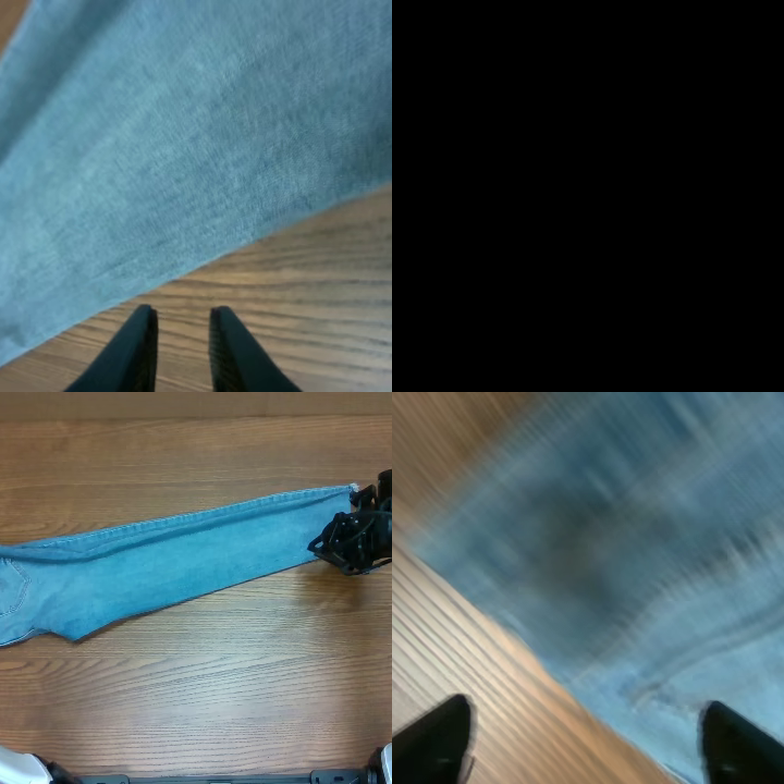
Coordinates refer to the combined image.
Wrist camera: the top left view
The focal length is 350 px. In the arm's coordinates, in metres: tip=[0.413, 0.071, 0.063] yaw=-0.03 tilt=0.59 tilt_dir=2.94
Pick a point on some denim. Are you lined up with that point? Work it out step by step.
Denim: at (217, 142)
Going straight down, the gripper lands at: (274, 231)
Offset right in the picture ≈ -0.028 m
Offset up in the picture ≈ 0.035 m
Picture right, in the arm's axes = (cos(yaw), sin(yaw)) = (cos(-0.03), sin(-0.03)) = (1.000, -0.030)
Picture up, in the arm's axes = (-sin(yaw), cos(yaw)) = (0.030, 1.000)
Move = offset right × picture right + offset up × picture up = -0.028 × (1.000, -0.030) + 0.035 × (0.030, 1.000) = (-0.027, 0.036) m
Goal = tip + move = (0.413, 0.071) + (-0.027, 0.036) = (0.386, 0.107) m
Length of the move = √((-0.027)² + 0.036²) = 0.045 m
Lined up (within 0.02 m)? 0.045 ≥ 0.02, so no
